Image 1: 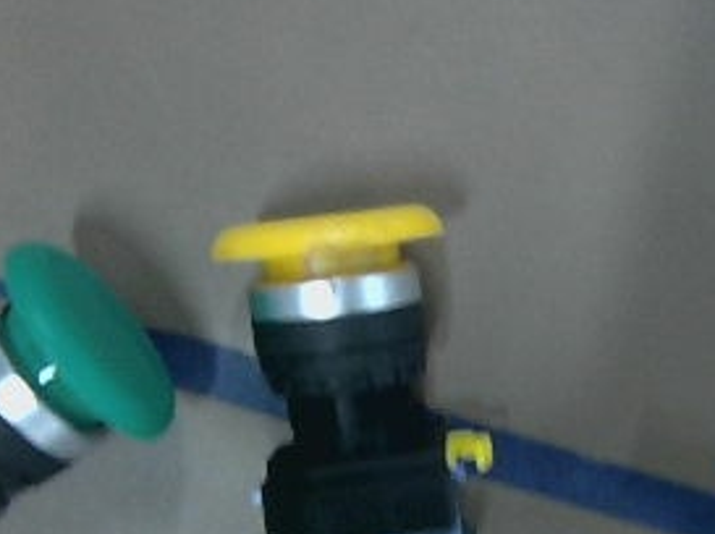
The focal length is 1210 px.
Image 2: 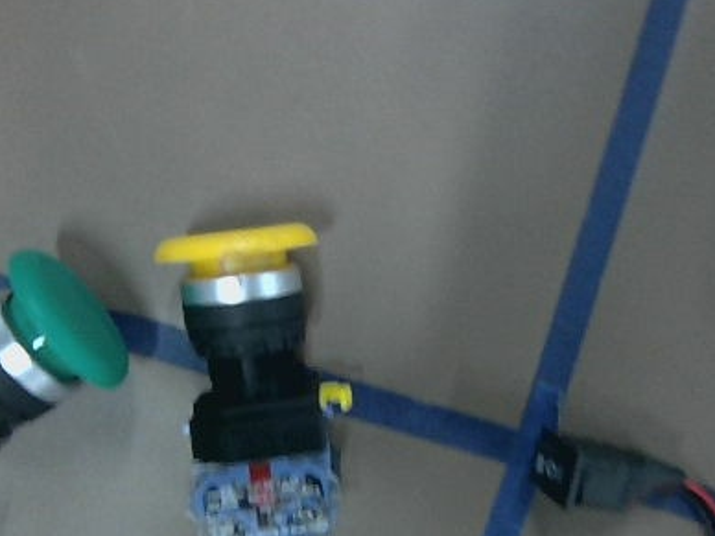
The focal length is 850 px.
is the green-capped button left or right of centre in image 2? left
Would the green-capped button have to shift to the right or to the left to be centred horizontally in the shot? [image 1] right
